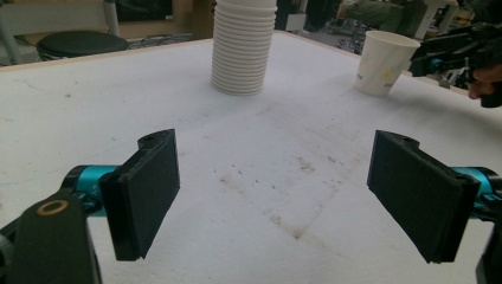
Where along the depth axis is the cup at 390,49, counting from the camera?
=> 341 mm
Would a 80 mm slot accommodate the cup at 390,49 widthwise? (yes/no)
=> Yes
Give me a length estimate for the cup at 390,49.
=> 92 mm
